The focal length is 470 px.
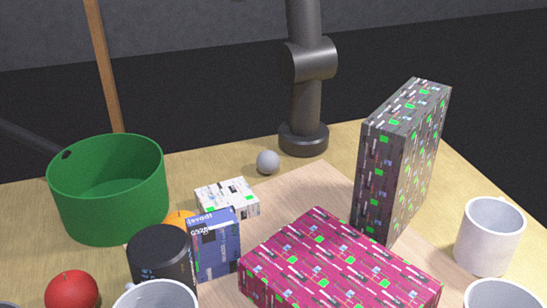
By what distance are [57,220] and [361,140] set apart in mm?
496

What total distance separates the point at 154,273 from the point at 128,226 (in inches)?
7.09

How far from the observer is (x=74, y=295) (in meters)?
0.568

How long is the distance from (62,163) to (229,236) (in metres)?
0.315

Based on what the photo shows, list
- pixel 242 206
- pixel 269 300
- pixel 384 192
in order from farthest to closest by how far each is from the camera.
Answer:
1. pixel 242 206
2. pixel 384 192
3. pixel 269 300

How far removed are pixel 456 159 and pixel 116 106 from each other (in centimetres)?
134.2

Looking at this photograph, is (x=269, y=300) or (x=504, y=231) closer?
(x=269, y=300)

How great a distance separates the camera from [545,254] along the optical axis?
689 millimetres

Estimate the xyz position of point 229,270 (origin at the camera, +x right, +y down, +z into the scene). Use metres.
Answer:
(-0.060, 0.161, 0.654)

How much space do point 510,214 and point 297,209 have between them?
1.023ft

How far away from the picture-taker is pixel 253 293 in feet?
1.986

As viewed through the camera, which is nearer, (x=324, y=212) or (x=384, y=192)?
(x=384, y=192)

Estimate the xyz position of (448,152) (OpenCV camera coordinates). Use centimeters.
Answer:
(33.5, -0.3, 90.6)

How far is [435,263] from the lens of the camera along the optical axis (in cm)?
67.5

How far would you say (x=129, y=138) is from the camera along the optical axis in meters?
0.786

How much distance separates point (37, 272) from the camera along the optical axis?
0.664 m

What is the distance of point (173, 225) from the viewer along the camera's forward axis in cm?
58.0

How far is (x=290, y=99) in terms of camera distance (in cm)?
86.6

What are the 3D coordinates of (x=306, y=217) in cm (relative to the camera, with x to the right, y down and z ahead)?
(4.7, 8.9, 66.7)

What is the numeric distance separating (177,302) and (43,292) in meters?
0.227

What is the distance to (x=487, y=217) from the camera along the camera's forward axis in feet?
2.246

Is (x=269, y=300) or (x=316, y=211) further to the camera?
(x=316, y=211)

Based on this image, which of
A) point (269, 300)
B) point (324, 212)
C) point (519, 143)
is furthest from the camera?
point (519, 143)
